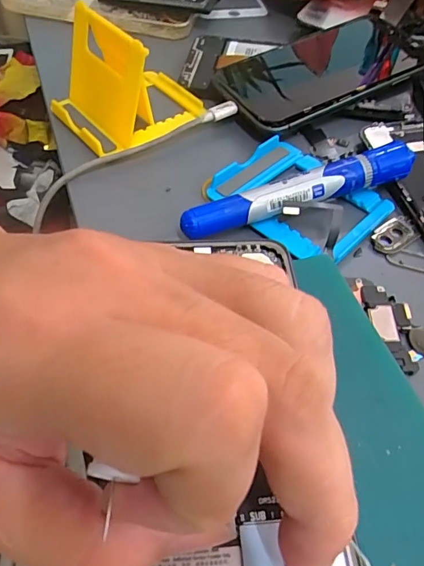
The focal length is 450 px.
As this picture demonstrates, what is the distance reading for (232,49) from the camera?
13.23 inches

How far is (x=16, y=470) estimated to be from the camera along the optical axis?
10.8 centimetres

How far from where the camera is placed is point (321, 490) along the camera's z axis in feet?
0.307

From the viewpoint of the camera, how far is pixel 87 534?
101mm

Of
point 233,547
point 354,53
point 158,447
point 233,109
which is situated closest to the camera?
point 158,447

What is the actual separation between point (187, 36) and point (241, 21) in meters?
0.064

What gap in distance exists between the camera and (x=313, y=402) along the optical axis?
3.56 inches

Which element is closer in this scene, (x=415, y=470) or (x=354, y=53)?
(x=415, y=470)

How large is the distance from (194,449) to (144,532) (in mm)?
51

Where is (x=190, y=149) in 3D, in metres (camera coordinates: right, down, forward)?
(-0.014, -0.085, 0.292)

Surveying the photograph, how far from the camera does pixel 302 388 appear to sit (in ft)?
0.297

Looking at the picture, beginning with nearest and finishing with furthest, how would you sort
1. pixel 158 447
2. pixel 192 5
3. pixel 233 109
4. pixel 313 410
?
pixel 158 447 → pixel 313 410 → pixel 233 109 → pixel 192 5

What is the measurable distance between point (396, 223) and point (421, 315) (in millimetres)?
59

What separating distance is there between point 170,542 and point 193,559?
2.7 centimetres

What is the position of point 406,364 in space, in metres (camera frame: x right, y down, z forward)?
(0.084, 0.035, 0.195)

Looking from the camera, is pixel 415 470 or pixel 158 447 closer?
pixel 158 447

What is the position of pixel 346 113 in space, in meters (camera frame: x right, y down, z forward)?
(0.089, -0.112, 0.303)

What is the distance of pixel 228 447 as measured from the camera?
69mm

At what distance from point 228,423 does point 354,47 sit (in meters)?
0.519

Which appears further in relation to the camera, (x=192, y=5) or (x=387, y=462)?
(x=192, y=5)

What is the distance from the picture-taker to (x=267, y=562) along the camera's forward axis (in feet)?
0.417

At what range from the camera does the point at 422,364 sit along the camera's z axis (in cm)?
19.7
